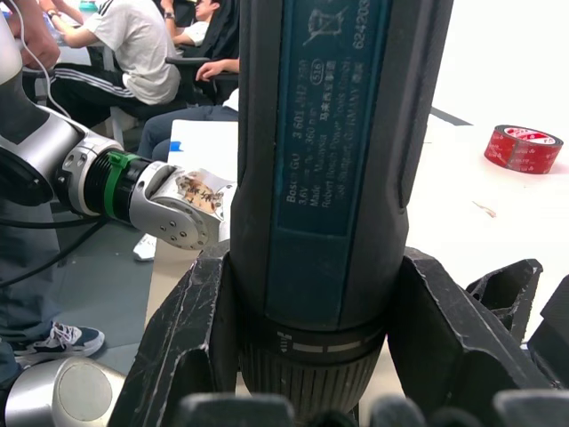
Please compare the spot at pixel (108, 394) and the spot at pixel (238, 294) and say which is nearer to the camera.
The spot at pixel (238, 294)

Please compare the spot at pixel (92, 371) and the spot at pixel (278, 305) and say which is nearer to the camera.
The spot at pixel (278, 305)

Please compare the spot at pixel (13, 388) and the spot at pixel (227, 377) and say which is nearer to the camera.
The spot at pixel (227, 377)

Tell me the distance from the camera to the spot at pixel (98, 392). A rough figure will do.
32 cm

